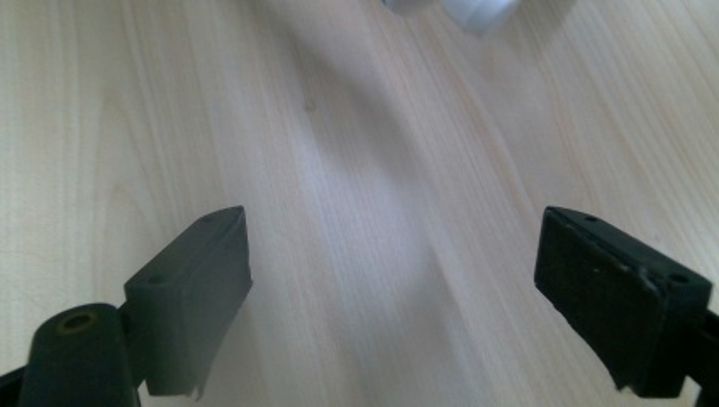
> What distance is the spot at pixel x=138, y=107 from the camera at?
Close to 15.3cm.
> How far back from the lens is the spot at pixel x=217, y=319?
About 7.5cm from the camera.
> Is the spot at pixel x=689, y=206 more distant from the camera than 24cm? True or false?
false
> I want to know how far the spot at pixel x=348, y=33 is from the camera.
Depth: 17.6cm.
